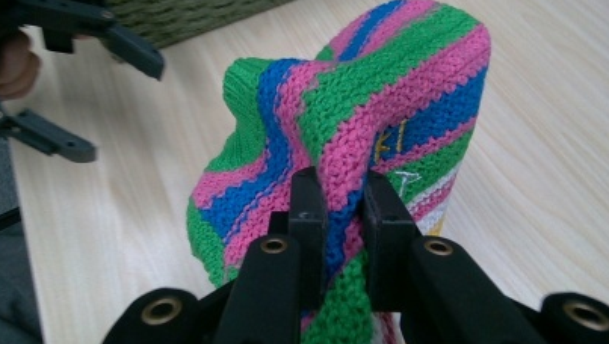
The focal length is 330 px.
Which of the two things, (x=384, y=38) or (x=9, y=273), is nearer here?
(x=384, y=38)

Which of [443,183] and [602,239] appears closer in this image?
[443,183]

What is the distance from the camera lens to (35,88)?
305 mm

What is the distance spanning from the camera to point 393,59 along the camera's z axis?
0.320ft

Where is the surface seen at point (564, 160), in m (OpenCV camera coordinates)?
(0.212, -0.009, 0.267)

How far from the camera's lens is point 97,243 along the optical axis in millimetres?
248

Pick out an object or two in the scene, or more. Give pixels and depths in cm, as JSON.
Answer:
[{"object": "knitted cloth", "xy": [377, 130], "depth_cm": 9.4}]

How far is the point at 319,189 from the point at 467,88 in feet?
0.191

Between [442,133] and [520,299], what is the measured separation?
18.9 centimetres

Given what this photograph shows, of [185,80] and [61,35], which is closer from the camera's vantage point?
[61,35]

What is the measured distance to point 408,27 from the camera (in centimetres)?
11.2

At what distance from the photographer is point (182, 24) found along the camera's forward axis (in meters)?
0.307

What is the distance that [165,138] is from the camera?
28.2 cm

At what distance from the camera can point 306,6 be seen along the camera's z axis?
33.8 cm

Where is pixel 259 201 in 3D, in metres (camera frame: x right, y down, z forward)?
(-0.015, 0.010, 0.111)

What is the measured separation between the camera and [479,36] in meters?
0.104

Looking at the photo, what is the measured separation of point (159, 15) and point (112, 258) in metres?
0.211

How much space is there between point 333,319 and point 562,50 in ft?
1.197
